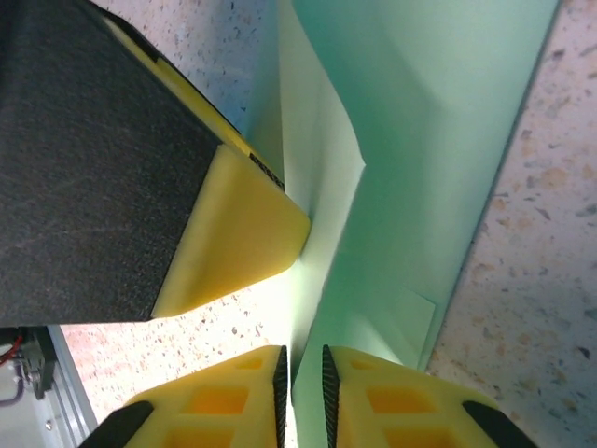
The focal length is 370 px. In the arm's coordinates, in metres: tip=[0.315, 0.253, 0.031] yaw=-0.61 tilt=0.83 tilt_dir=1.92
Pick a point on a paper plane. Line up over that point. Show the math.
Paper plane: pixel (420, 140)
Going straight down, the gripper lands at: (358, 339)
Gap right in the image ~ 0.020 m
Gap up in the image ~ 0.057 m
Image right, in the arm's axes = (cos(yaw), sin(yaw)) = (cos(-0.61), sin(-0.61)) = (0.820, -0.573)
Image up, in the arm's axes = (-sin(yaw), cos(yaw)) = (0.573, 0.820)
Move = gap right * image right + gap up * image up = 0.020 * (0.820, -0.573) + 0.057 * (0.573, 0.820) = (0.049, 0.035) m
Target = tip + move = (0.315, 0.253) + (0.049, 0.035) = (0.364, 0.288) m
Distance to move = sqrt(0.049**2 + 0.035**2) = 0.060 m
Lined up already (within 0.02 m)? 0.060 >= 0.02, so no
